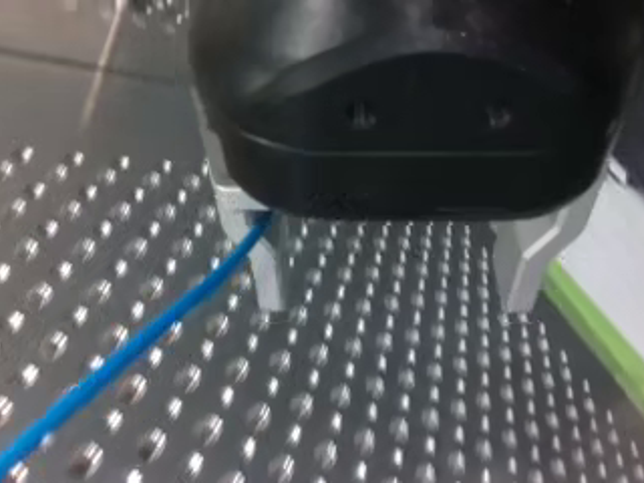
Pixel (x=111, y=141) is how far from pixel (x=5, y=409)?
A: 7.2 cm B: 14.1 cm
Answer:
B: 14.1 cm
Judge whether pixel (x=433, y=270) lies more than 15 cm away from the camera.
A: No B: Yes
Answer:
B: Yes
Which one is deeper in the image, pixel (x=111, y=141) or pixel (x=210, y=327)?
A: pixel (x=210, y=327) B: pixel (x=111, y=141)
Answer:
B: pixel (x=111, y=141)
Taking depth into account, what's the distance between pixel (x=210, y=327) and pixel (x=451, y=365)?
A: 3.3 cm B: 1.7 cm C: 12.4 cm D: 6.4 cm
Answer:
C: 12.4 cm
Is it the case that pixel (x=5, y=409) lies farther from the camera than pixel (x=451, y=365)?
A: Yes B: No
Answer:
B: No
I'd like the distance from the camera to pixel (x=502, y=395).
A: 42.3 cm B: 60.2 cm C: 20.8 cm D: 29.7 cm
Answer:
D: 29.7 cm
